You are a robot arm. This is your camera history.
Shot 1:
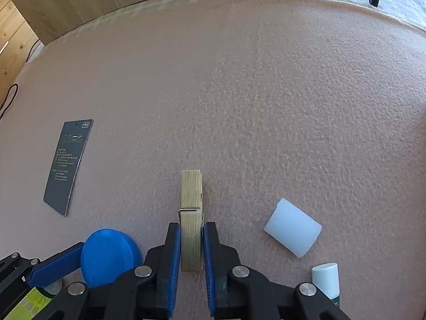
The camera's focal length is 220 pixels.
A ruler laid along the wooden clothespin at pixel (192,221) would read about 6 centimeters.
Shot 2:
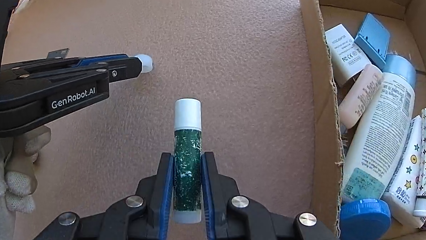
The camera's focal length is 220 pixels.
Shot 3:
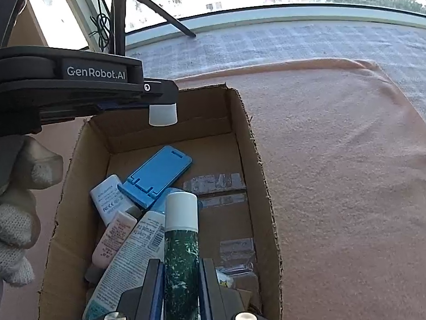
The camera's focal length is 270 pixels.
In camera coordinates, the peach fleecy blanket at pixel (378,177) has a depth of 23 centimeters.
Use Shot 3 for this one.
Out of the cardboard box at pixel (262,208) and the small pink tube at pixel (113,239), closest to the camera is the cardboard box.
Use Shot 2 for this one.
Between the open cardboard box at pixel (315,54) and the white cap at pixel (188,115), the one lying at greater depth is the open cardboard box.
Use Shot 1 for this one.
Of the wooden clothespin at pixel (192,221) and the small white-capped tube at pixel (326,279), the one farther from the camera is the wooden clothespin.
